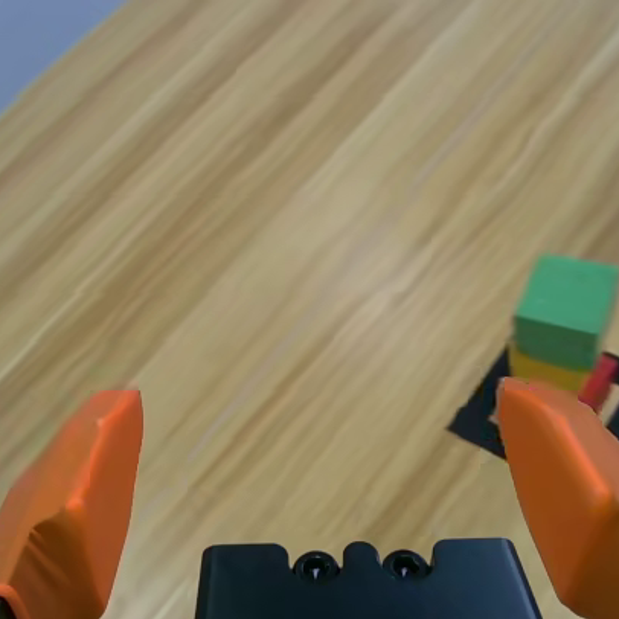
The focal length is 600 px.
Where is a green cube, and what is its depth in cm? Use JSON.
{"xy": [564, 311], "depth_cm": 28.8}
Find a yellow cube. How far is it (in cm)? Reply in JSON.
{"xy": [523, 366], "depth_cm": 33.6}
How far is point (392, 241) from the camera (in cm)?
51.2
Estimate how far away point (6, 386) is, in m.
0.59
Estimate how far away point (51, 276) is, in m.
0.66
